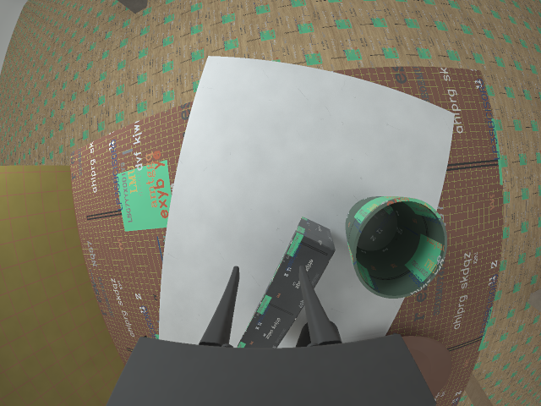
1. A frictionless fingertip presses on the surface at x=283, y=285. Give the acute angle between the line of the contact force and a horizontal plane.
90 degrees
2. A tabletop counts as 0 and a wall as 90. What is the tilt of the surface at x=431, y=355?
22 degrees
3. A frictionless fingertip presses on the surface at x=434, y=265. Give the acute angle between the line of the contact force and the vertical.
87 degrees
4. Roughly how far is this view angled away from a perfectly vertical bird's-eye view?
12 degrees
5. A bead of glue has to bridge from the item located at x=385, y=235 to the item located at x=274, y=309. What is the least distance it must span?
1 centimetre
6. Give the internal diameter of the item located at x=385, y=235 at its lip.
7 centimetres
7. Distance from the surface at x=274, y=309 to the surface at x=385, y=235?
14 centimetres
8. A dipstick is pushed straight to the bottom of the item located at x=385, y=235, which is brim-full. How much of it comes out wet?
9 centimetres
